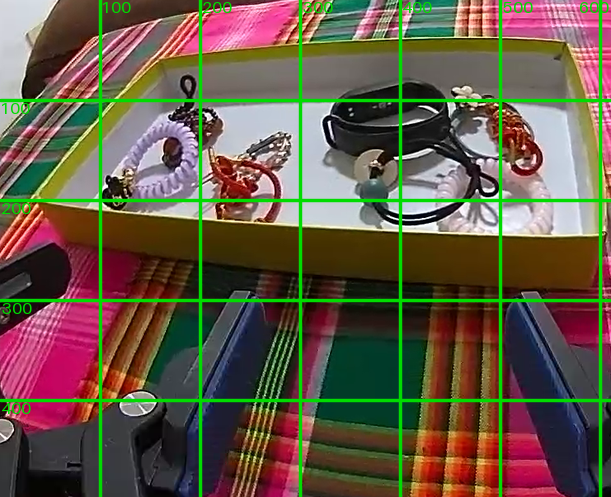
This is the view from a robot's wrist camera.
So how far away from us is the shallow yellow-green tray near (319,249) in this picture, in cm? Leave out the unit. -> 20.2
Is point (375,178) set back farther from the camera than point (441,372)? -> yes
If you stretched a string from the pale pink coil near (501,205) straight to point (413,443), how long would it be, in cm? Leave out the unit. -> 11.5
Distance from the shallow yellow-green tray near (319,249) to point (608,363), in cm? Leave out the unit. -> 11.9
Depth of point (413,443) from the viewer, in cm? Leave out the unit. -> 16.3
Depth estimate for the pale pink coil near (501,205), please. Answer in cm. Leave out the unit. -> 21.7
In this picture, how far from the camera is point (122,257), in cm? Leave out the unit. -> 25.8
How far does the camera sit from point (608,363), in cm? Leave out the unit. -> 15.8
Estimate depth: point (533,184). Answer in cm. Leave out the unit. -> 21.2
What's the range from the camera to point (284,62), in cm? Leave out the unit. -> 31.3
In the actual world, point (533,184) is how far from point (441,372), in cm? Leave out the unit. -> 9.8
